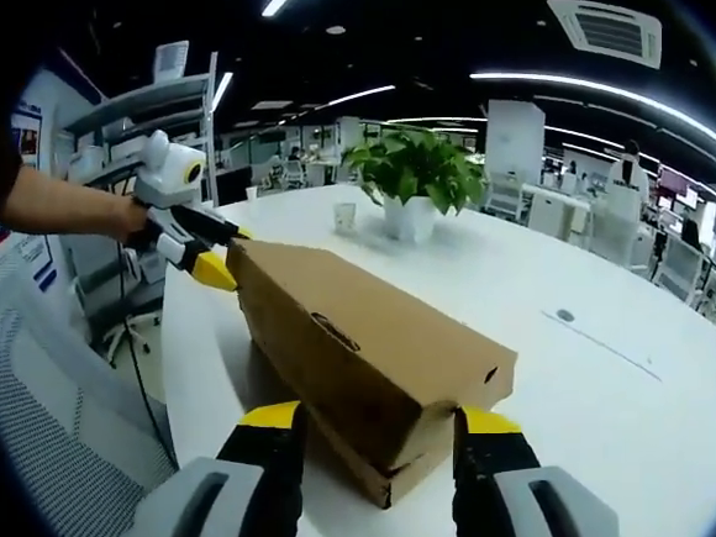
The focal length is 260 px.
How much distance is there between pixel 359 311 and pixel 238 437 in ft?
0.316

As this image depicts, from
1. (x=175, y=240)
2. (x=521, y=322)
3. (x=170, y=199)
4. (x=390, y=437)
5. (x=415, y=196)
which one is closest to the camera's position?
(x=390, y=437)

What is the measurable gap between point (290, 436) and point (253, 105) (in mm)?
6590

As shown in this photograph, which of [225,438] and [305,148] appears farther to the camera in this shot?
[305,148]

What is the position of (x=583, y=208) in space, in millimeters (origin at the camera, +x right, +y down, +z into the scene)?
(2590, -774, 2136)

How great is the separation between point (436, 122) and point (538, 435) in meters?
6.677

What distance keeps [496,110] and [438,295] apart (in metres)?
5.936

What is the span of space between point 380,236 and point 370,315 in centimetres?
60.6

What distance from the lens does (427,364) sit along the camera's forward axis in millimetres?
109

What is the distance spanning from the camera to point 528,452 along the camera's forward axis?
0.055m

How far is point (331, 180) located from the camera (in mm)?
5734

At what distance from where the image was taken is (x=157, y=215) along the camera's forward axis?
20.5cm

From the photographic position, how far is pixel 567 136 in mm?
4123

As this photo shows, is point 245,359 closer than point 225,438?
No

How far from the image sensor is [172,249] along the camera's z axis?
0.197 m

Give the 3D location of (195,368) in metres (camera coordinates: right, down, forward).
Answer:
(-0.226, 0.131, 0.289)

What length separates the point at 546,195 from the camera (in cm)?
232.7

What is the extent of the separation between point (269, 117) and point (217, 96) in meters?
2.144

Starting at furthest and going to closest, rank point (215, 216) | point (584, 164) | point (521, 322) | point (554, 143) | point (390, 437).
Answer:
point (554, 143)
point (584, 164)
point (521, 322)
point (215, 216)
point (390, 437)

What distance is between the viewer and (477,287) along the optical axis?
18.54 inches

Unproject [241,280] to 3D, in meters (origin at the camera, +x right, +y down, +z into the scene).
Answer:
(-0.109, 0.010, 0.226)

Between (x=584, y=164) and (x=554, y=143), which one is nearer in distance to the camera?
(x=584, y=164)

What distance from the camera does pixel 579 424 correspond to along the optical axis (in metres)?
0.176
